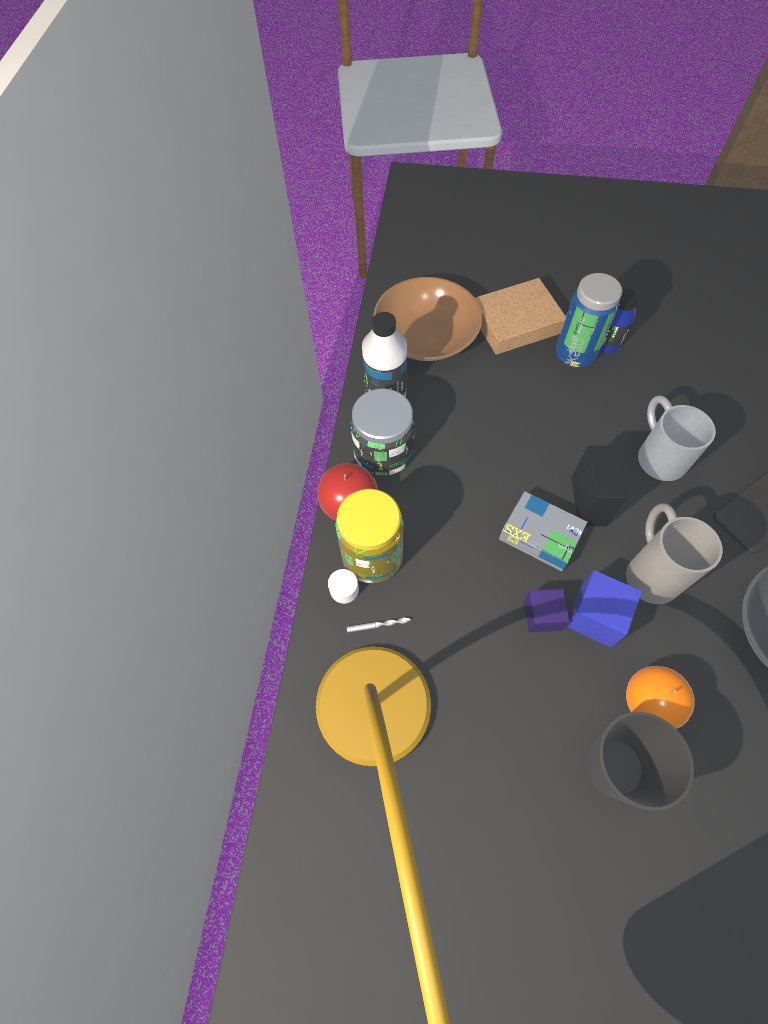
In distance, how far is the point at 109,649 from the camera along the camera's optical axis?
748 mm

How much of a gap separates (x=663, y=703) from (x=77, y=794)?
66.7 cm

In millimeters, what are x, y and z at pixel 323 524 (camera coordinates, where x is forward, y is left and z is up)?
(813, 80, -17)

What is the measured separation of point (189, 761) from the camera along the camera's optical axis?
1075mm

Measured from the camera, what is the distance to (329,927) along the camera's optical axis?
616 mm

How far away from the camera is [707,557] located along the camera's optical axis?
0.696m

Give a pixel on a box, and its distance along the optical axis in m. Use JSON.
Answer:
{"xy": [543, 531], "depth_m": 0.771}

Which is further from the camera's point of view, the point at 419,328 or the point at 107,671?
the point at 419,328

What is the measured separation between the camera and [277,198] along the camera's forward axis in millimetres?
1188

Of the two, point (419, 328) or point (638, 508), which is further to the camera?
point (419, 328)

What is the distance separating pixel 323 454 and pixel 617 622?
1211mm

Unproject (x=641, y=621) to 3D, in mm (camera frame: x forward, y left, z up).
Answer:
(748, -314, -133)

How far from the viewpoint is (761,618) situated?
74.2cm

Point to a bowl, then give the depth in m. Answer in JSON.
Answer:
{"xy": [432, 316], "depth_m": 0.965}

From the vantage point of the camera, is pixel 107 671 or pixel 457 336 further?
pixel 457 336

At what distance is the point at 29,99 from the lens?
506mm

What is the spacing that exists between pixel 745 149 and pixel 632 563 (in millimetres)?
1684

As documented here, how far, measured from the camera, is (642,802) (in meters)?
0.601

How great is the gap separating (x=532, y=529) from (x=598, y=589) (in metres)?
0.112
